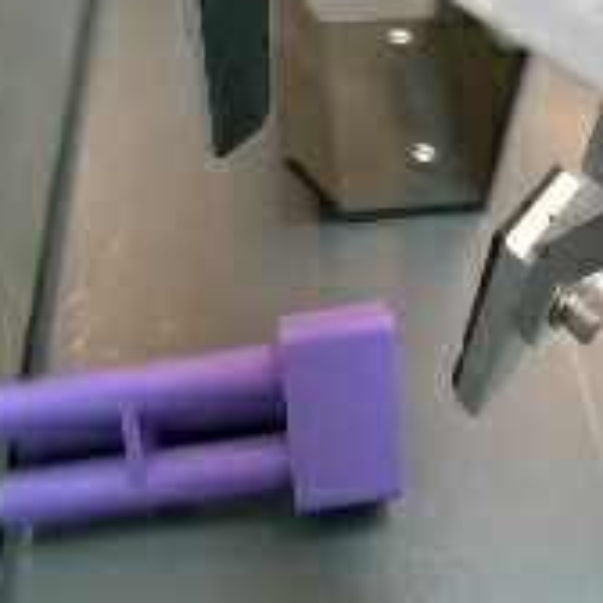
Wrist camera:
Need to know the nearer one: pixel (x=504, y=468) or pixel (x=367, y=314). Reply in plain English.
Pixel (x=367, y=314) is closer.
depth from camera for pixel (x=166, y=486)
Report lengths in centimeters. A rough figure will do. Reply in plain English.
It's 21 cm away.
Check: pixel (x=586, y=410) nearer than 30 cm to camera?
yep
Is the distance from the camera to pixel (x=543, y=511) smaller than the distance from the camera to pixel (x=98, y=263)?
yep
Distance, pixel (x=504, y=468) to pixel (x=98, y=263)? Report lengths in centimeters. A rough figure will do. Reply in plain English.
Straight line: 20 cm.
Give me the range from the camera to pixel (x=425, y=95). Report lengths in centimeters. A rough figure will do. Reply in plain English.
About 33 cm from the camera.
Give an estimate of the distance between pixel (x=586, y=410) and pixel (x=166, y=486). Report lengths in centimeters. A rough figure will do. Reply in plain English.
roughly 18 cm
